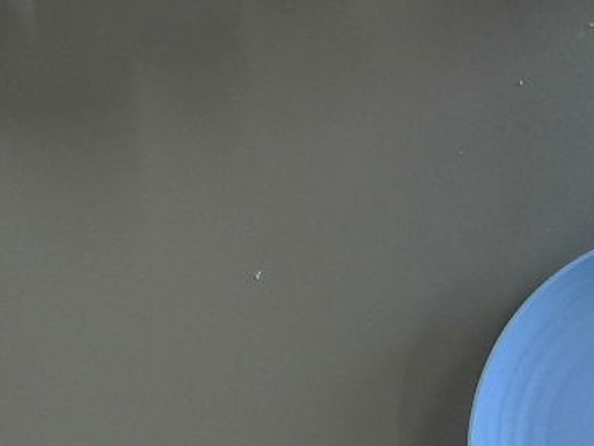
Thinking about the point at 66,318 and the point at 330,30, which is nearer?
the point at 66,318

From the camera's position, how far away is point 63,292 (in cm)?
39.5

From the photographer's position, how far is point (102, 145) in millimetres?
407

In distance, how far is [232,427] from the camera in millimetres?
387

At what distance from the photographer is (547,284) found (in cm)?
37.2

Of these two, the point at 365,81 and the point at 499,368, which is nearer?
the point at 499,368

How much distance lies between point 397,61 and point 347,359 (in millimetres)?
161

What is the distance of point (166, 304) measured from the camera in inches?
15.57

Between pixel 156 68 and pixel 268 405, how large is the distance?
0.190 meters

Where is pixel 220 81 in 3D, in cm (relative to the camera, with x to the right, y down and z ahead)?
(-4.1, -7.6, 41.4)

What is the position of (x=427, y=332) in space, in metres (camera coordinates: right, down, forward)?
(0.067, 0.056, 0.398)

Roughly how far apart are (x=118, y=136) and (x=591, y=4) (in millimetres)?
261

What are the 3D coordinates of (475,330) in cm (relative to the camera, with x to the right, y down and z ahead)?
(9.1, 5.6, 39.9)

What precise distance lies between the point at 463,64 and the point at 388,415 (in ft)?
0.620

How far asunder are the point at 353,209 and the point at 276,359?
89 millimetres

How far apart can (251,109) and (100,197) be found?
94mm

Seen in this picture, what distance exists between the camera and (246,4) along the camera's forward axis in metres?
0.421

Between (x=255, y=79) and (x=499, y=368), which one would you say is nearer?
(x=499, y=368)

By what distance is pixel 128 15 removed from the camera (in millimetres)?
418

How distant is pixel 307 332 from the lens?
1.298ft

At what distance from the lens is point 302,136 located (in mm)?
411
